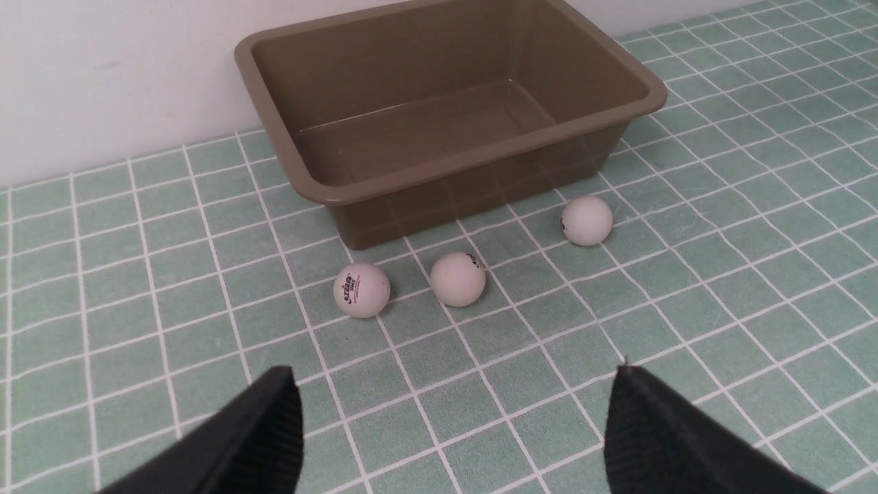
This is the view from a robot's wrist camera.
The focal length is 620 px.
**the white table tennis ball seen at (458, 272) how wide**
3.9 cm.

